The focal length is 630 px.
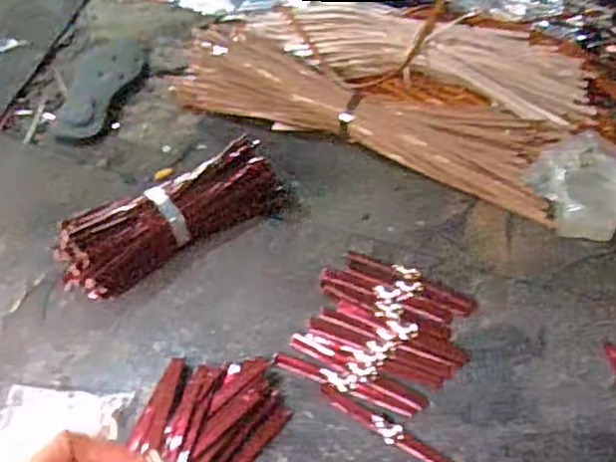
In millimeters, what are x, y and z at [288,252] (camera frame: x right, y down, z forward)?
(-21, 23, 692)

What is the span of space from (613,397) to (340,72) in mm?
530

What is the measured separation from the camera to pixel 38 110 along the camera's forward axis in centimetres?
89.0

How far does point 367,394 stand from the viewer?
1.977 ft

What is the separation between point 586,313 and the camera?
2.105ft

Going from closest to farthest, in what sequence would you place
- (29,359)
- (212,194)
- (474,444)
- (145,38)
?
(474,444), (29,359), (212,194), (145,38)

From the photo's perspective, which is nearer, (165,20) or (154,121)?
(154,121)

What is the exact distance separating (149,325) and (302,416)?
0.19 m

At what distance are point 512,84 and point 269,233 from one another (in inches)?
15.60

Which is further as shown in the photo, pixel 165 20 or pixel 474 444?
pixel 165 20

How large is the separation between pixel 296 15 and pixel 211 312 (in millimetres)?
493

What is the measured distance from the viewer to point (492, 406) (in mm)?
586

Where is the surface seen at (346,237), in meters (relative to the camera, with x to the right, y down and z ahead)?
(0.043, 0.007, 0.711)

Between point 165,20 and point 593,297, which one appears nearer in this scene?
point 593,297

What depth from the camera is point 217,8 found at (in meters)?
1.06

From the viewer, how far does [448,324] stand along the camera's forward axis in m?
0.63

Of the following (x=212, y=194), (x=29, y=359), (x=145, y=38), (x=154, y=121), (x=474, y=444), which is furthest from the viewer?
(x=145, y=38)

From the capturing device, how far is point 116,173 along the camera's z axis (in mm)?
818

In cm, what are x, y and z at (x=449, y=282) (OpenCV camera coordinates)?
(14.8, 5.4, 66.5)

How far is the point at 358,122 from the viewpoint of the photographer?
83.0 cm

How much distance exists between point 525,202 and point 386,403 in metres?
0.32

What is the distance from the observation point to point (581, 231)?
0.73 metres

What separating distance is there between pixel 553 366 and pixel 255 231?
0.34 m
